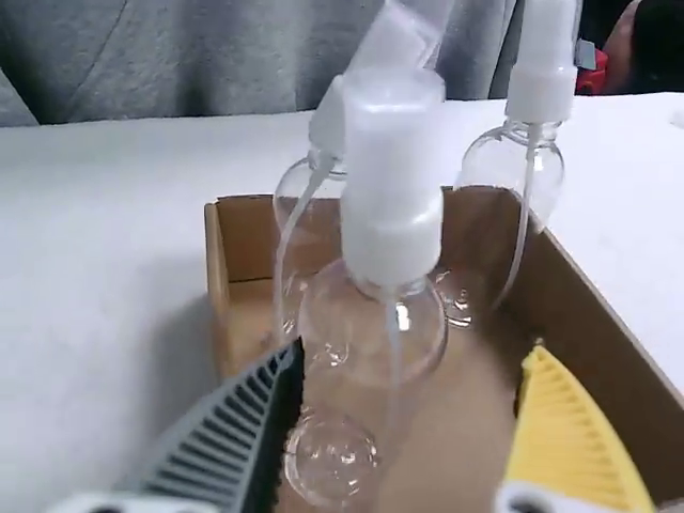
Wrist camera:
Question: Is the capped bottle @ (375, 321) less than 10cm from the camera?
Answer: No

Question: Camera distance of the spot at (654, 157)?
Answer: 39.5cm

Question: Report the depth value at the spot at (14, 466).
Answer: 17.3cm

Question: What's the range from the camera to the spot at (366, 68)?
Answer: 13.9cm

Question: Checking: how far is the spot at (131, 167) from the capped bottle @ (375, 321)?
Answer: 23.4cm

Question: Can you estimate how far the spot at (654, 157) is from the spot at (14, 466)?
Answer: 46.2cm

